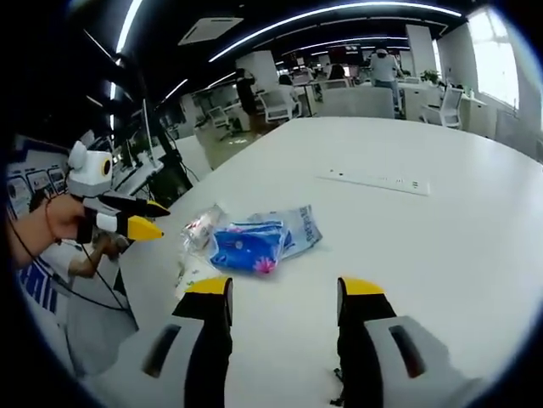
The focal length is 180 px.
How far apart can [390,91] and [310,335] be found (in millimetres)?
1135

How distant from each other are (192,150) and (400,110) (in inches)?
120.21

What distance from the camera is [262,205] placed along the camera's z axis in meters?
0.437

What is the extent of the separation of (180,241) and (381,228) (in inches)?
18.16

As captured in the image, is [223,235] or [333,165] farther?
[333,165]

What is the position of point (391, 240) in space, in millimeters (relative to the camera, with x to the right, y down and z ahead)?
(190, 74, 260)

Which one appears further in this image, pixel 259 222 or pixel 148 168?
pixel 148 168

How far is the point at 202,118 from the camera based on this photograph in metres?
4.719

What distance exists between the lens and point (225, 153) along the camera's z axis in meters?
3.368

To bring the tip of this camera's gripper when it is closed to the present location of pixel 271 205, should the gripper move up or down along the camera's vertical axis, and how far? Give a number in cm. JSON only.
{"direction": "up", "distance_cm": 3.8}

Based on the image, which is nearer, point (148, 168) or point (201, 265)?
point (201, 265)

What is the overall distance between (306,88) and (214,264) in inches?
149.62

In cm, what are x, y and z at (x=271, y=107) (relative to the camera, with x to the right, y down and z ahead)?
(-14.7, -148.9, 270.1)

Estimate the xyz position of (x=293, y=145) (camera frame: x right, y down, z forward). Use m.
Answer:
(0.052, -0.208, 0.697)

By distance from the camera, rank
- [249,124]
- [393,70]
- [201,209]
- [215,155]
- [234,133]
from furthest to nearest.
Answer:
[234,133], [249,124], [215,155], [393,70], [201,209]

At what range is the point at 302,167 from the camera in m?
0.532

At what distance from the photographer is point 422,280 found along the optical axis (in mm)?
184

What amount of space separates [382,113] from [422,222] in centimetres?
83.8

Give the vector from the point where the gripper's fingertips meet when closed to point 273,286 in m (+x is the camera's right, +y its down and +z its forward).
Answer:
(-0.023, 0.084, 0.133)

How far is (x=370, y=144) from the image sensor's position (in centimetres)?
55.4

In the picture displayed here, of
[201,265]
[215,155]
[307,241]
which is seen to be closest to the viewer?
[201,265]

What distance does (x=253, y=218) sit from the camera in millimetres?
385

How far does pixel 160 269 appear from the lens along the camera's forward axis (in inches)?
13.34

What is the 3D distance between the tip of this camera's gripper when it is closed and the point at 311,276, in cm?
15.1

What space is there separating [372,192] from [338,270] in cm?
20.6

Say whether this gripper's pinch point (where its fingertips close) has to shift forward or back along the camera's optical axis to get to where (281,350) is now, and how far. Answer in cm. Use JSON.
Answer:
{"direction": "forward", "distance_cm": 4.5}

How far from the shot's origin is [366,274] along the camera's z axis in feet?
0.760
